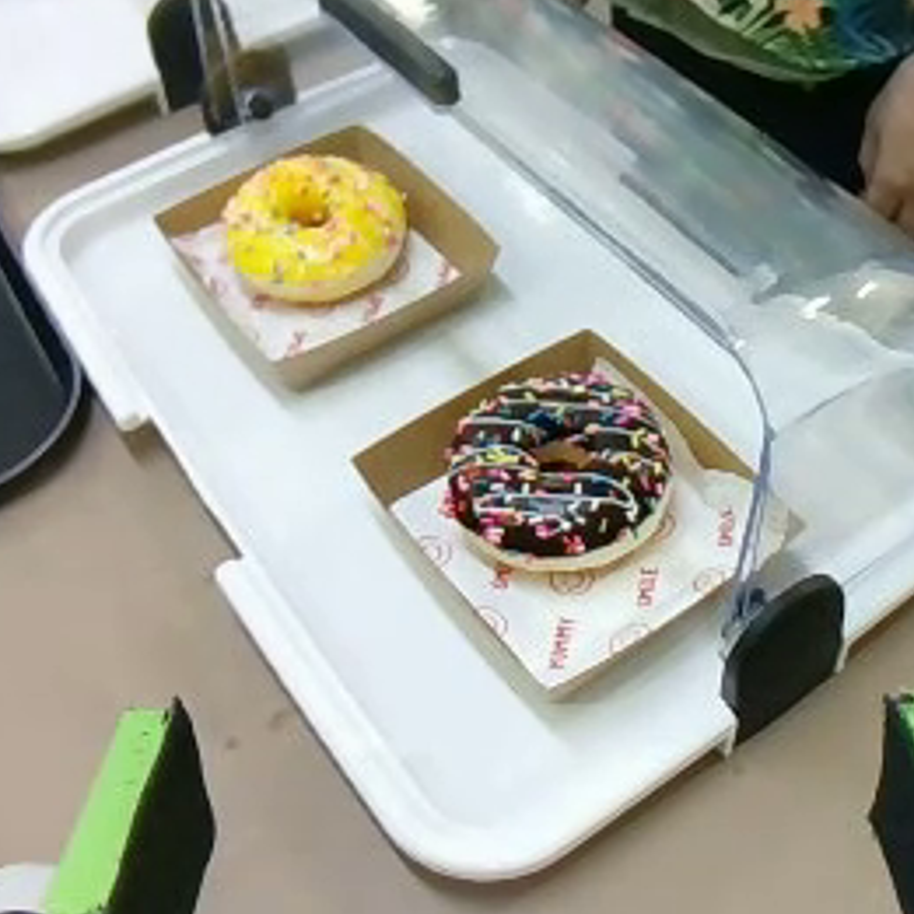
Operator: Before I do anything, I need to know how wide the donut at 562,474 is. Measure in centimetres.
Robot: 9.2
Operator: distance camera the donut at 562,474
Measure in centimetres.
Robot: 50.8
